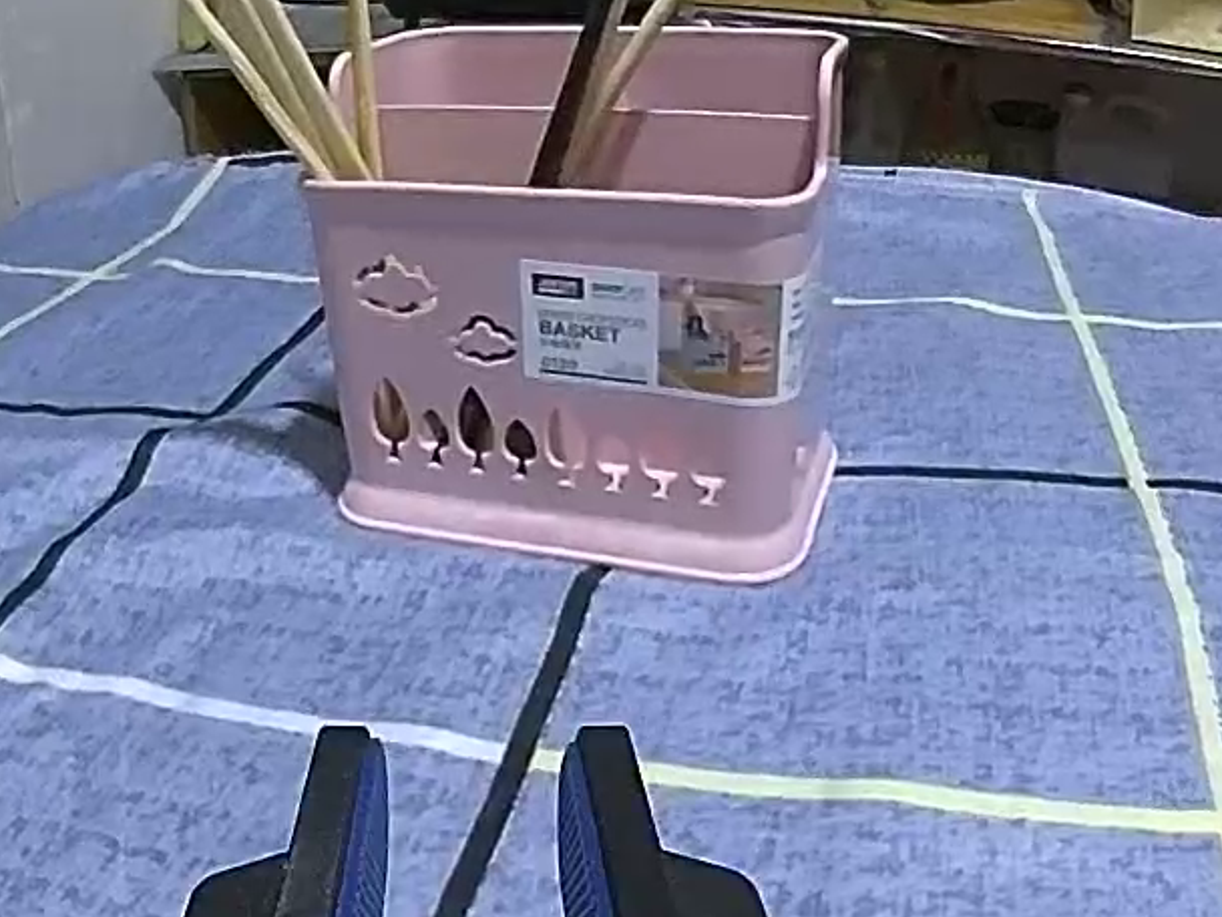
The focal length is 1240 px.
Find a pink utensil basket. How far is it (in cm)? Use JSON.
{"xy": [575, 373], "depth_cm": 33.8}
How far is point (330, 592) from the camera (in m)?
0.353
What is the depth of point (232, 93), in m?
1.543
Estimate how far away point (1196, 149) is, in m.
1.362
